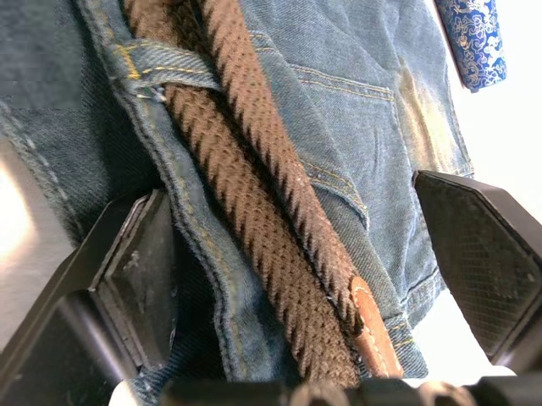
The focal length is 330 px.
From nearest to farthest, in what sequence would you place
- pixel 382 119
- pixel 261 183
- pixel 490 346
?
pixel 490 346 < pixel 261 183 < pixel 382 119

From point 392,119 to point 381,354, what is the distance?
0.628 feet

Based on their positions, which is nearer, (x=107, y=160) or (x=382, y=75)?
(x=107, y=160)

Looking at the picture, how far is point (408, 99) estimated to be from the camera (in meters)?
0.28

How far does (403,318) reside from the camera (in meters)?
0.14

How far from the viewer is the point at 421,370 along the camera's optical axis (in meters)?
0.13

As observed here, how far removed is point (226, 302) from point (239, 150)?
0.04 m

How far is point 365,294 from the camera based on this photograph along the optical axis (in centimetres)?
9.8

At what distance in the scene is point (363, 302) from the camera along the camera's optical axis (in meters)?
0.10

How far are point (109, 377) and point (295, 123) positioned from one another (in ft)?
0.36

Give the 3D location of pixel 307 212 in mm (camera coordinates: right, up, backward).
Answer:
(10, -4, -90)

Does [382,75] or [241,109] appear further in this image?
[382,75]

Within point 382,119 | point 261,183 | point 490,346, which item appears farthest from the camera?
point 382,119

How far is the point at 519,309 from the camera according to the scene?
0.06 metres

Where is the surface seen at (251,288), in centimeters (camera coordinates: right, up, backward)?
(-0.5, -2.3, -8.6)

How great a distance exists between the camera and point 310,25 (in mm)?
183

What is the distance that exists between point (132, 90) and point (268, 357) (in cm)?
7.4

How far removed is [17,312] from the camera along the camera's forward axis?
0.233ft

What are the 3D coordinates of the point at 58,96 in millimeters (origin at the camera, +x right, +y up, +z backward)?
(-50, 24, -78)

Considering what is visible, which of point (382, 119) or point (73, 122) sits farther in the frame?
point (382, 119)

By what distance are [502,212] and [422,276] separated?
0.586ft

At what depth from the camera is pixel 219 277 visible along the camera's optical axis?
3.14 inches

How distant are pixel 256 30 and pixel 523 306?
13.4 centimetres
